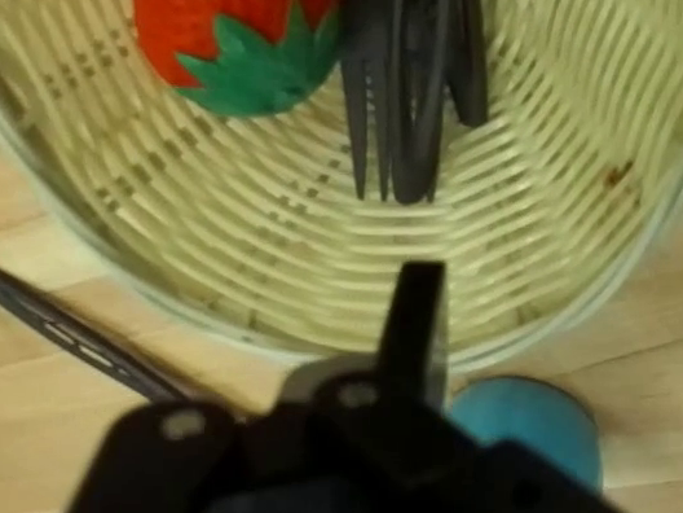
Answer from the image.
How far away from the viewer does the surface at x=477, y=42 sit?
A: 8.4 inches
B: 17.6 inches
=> A: 8.4 inches
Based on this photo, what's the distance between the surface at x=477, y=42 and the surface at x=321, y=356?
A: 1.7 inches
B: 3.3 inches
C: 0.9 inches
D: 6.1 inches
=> B: 3.3 inches
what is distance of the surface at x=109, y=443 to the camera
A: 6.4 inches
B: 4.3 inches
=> B: 4.3 inches
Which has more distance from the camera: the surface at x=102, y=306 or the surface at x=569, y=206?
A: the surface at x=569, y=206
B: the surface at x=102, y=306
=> B: the surface at x=102, y=306
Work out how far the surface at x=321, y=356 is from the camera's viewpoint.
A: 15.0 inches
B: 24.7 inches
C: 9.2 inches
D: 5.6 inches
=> C: 9.2 inches
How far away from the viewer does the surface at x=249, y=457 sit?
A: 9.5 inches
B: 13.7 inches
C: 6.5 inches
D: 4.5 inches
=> D: 4.5 inches
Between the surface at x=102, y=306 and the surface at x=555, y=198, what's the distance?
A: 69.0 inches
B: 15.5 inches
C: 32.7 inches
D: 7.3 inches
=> D: 7.3 inches
